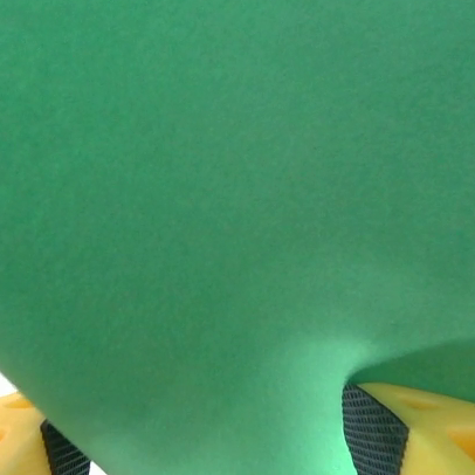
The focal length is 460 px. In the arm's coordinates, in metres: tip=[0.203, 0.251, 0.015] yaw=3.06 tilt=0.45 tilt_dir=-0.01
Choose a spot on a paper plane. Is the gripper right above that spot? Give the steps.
Paper plane: pixel (246, 202)
Going straight down, the gripper lands at: (224, 400)
Offset right in the picture ≈ 0.003 m
Offset up in the picture ≈ 0.044 m
Picture right, in the arm's axes = (cos(yaw), sin(yaw)) = (cos(3.06), sin(3.06)) = (-0.997, 0.082)
Picture up, in the arm's axes = (-sin(yaw), cos(yaw)) = (-0.082, -0.997)
Move = offset right × picture right + offset up × picture up = 0.003 × (-0.997, 0.082) + 0.044 × (-0.082, -0.997) = (-0.007, -0.044) m
New position = tip + move = (0.203, 0.251) + (-0.007, -0.044) = (0.196, 0.207) m
Distance to move = √((-0.007)² + (-0.044)²) = 0.045 m
Lined up (within 0.02 m)? 0.045 ≥ 0.02, so no
